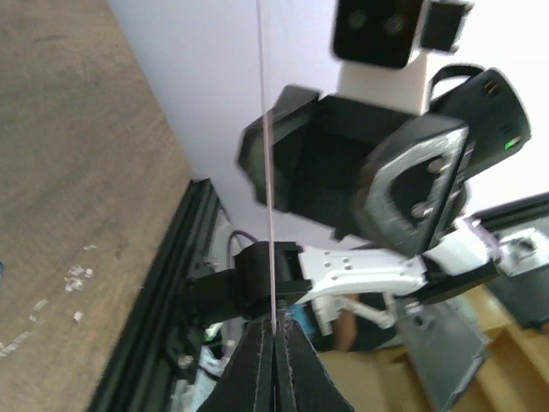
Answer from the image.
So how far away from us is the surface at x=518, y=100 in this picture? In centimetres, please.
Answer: 22.2 centimeters.
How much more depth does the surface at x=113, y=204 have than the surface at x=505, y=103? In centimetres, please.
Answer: 16.2 centimeters.
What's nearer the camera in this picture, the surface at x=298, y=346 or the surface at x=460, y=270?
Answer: The surface at x=298, y=346.
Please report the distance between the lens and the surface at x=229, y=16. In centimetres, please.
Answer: 59.2 centimeters.
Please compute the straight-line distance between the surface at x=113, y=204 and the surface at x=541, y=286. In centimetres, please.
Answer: 77.4 centimeters.
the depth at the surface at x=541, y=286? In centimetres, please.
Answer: 70.0 centimeters.
